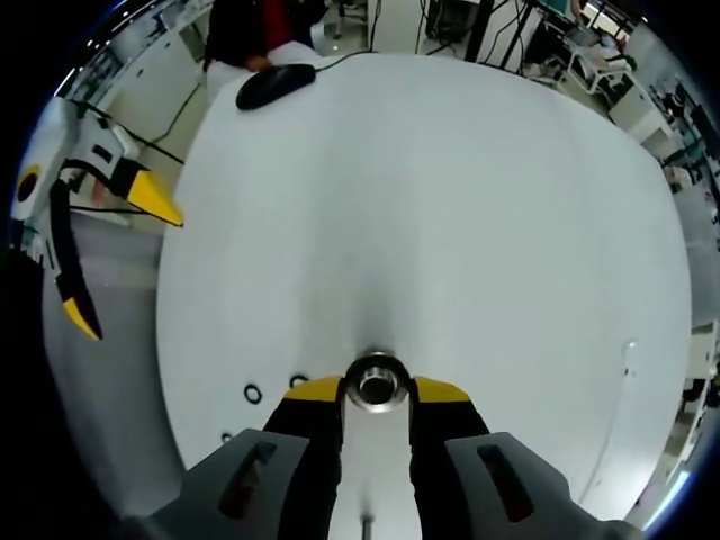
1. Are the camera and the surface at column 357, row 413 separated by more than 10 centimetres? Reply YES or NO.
YES
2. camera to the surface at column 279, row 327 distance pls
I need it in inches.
7.2 inches
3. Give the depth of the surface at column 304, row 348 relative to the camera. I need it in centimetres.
17.9 centimetres
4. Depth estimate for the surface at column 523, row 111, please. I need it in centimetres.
21.9 centimetres
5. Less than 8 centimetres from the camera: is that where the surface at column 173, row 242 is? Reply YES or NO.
NO
